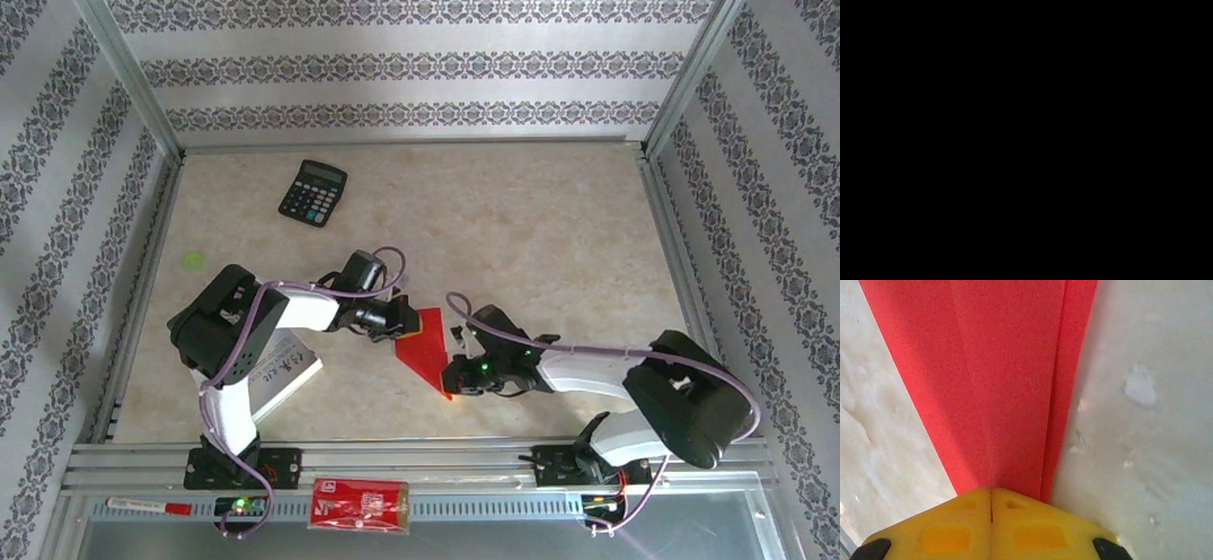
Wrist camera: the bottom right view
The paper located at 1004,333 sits 0.05m from the gripper's fingertips.
